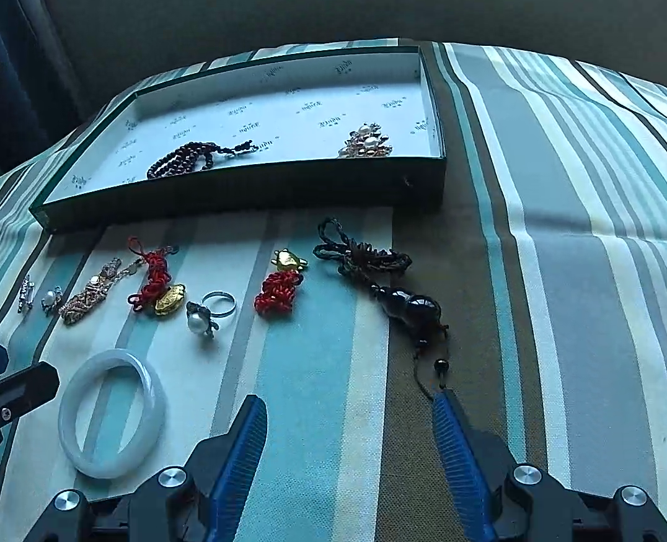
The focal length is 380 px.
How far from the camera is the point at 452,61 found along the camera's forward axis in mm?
422

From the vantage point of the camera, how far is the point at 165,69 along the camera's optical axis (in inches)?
30.88

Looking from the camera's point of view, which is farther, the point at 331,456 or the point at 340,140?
the point at 340,140

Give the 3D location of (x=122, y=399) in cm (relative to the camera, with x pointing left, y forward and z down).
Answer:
(11.0, 16.5, 6.3)

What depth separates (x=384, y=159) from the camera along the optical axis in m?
0.196

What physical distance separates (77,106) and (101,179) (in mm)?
749

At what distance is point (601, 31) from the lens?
0.550m

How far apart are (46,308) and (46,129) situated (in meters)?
0.816

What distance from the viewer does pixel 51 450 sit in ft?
0.489

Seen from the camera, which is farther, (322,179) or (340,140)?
(340,140)

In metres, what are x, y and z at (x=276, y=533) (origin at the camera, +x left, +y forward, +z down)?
(0.023, 0.119, 0.100)

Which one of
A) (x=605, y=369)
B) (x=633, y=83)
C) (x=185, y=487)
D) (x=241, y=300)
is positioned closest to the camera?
(x=185, y=487)

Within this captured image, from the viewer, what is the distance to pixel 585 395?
132 millimetres

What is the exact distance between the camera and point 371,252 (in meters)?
0.189

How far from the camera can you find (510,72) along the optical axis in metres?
0.392

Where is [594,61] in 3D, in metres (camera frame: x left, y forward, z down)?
(-0.580, 0.614, -0.500)

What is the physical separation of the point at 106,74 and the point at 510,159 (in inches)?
40.06

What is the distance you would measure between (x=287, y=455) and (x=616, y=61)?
98.8cm

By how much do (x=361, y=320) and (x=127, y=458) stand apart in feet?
0.421

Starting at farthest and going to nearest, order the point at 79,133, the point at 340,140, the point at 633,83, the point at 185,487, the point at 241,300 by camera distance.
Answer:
the point at 79,133
the point at 633,83
the point at 340,140
the point at 241,300
the point at 185,487

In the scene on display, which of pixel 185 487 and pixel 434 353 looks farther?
pixel 434 353

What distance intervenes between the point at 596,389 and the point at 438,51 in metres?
0.484

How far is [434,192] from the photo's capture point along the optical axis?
0.209 metres
